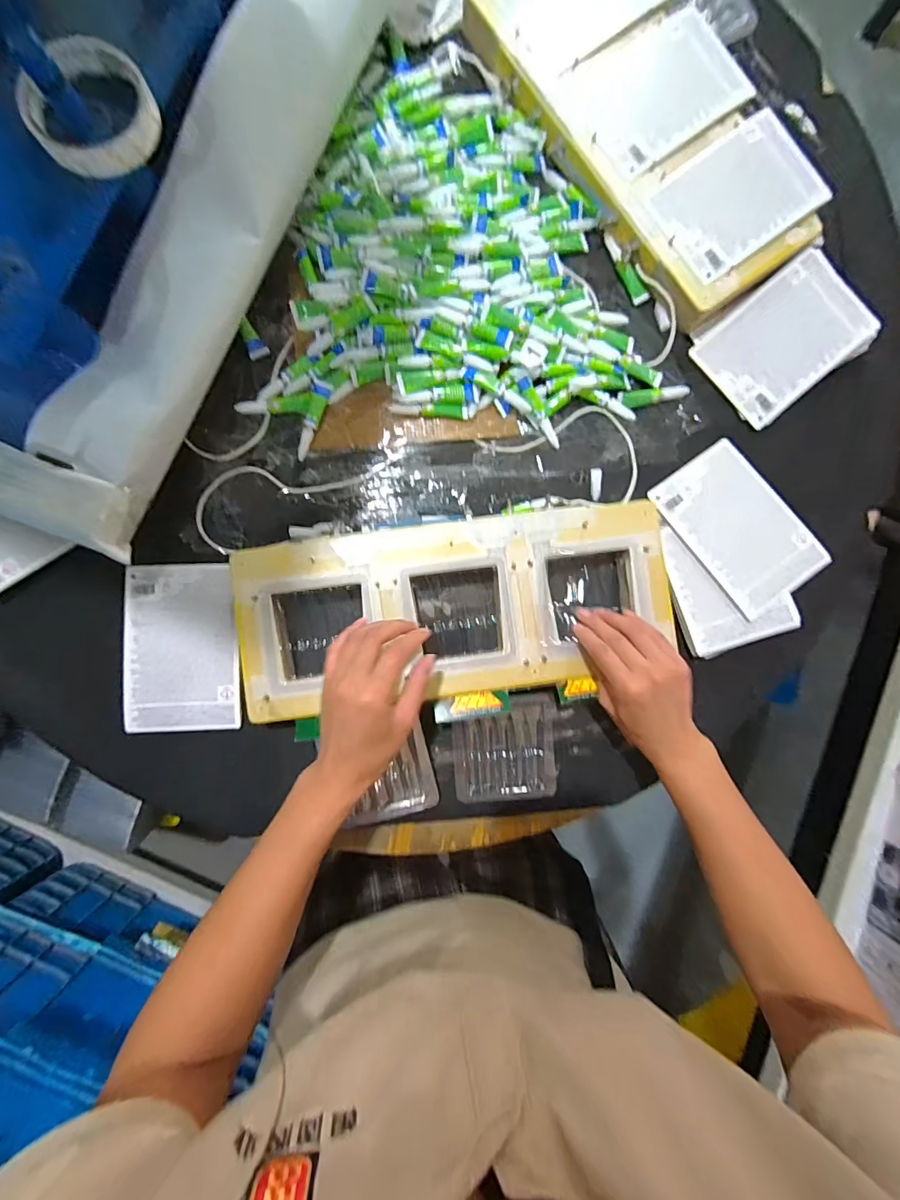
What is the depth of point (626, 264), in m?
0.494
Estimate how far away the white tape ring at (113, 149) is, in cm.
33.3
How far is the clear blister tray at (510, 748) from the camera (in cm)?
47.9
